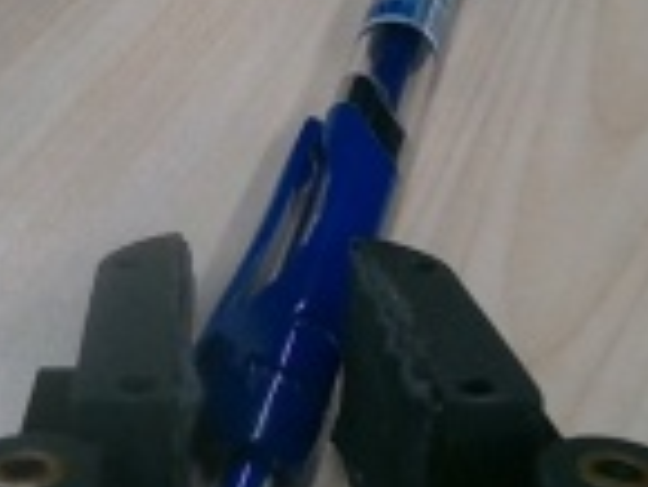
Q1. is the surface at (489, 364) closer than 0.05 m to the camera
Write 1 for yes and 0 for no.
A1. 0

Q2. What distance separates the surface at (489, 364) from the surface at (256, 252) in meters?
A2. 0.036

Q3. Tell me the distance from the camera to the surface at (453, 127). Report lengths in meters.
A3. 0.146

